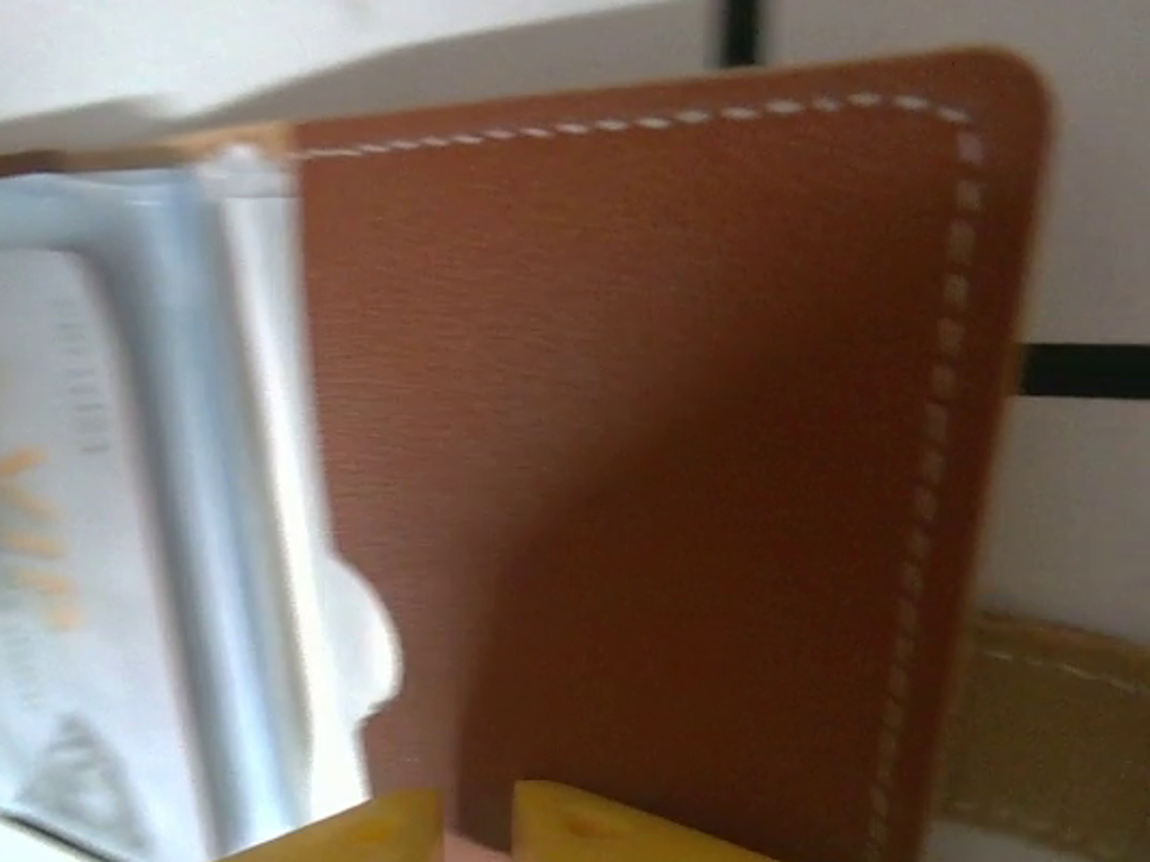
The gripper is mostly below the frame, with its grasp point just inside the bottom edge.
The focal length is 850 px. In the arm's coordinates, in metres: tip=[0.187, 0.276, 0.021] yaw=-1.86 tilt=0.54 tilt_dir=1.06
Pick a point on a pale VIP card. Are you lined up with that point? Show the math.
Pale VIP card: at (5, 405)
Going straight down, the gripper lands at: (480, 829)
Gap right in the picture ≈ -0.066 m
Gap up in the picture ≈ 0.043 m
Picture right, in the arm's axes = (cos(yaw), sin(yaw)) = (cos(-1.86), sin(-1.86)) = (-0.285, -0.958)
Picture up, in the arm's axes = (-sin(yaw), cos(yaw)) = (0.958, -0.285)
Move = gap right * picture right + gap up * picture up = -0.066 * (-0.285, -0.958) + 0.043 * (0.958, -0.285) = (0.060, 0.051) m
Goal = tip + move = (0.187, 0.276) + (0.060, 0.051) = (0.247, 0.327) m
Distance to move = sqrt(0.060^2 + 0.051^2) = 0.079 m
Lined up (within 0.02 m)? 0.079 >= 0.02, so no
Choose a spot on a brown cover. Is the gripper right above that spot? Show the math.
Brown cover: at (665, 355)
Going straight down, the gripper lands at: (480, 829)
Gap right in the picture ≈ 0.018 m
Gap up in the picture ≈ 0.053 m
Picture right, in the arm's axes = (cos(yaw), sin(yaw)) = (cos(-1.86), sin(-1.86)) = (-0.285, -0.958)
Picture up, in the arm's axes = (-sin(yaw), cos(yaw)) = (0.958, -0.285)
Move = gap right * picture right + gap up * picture up = 0.018 * (-0.285, -0.958) + 0.053 * (0.958, -0.285) = (0.046, -0.032) m
Goal = tip + move = (0.187, 0.276) + (0.046, -0.032) = (0.233, 0.244) m
Distance to move = sqrt(0.046^2 + (-0.032)^2) = 0.056 m
Lined up (within 0.02 m)? 0.056 >= 0.02, so no
